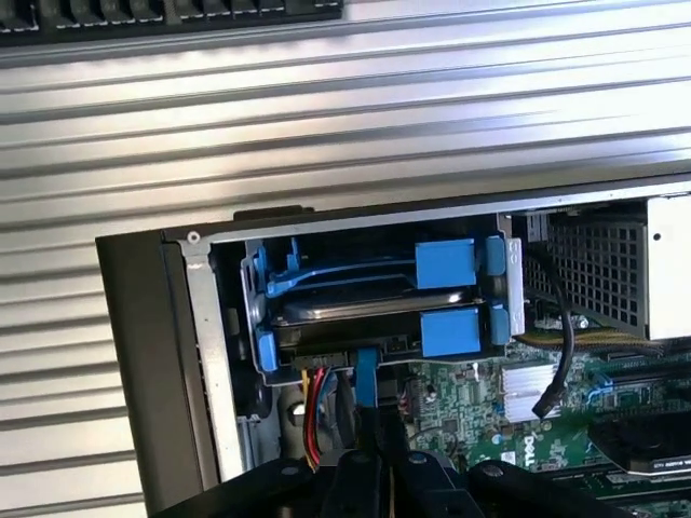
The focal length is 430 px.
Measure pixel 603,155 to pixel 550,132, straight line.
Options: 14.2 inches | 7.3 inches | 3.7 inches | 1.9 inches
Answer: 1.9 inches
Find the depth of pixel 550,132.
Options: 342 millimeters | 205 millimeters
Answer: 342 millimeters
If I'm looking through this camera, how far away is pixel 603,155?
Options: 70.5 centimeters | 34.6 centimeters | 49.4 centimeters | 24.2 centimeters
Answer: 34.6 centimeters
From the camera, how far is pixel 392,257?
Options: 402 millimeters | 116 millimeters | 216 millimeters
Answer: 216 millimeters
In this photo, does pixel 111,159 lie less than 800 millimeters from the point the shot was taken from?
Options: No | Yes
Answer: Yes
